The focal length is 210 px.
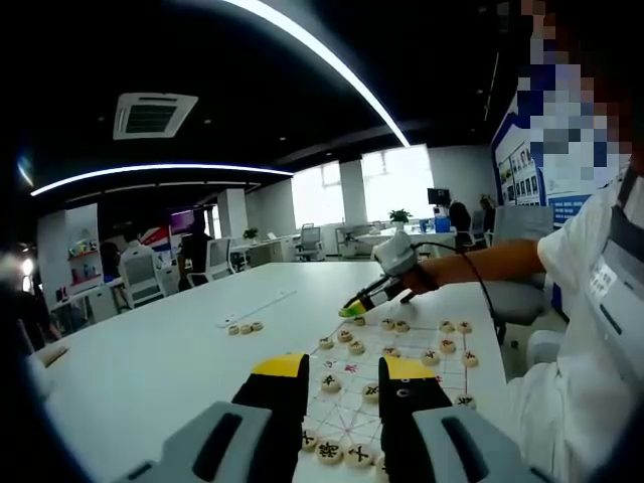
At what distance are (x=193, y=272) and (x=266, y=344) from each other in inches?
87.33

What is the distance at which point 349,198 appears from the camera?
5042 mm

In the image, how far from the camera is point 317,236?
4.57 m

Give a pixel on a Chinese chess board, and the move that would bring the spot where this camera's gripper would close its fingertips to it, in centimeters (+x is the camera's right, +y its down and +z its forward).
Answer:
(351,391), offset (2.1, 11.8, 11.1)

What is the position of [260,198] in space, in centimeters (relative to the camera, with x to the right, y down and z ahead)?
(-251.1, -199.4, 637.7)

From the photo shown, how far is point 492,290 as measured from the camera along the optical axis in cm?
100.9

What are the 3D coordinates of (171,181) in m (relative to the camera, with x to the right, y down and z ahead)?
(-4.201, -1.992, 3.886)

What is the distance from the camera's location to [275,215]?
6205mm

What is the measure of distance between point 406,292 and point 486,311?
0.24m

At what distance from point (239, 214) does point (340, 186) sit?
3.40m

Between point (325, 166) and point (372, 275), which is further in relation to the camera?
point (325, 166)

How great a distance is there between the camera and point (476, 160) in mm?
3524

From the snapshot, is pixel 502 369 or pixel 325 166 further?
pixel 325 166

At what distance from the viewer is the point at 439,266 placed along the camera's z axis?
0.41 m

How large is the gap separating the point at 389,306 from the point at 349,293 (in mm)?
159

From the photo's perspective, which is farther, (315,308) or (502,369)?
(315,308)

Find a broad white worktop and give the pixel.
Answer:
(151, 352)

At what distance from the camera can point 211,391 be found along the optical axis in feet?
0.75

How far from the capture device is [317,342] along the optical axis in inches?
14.65
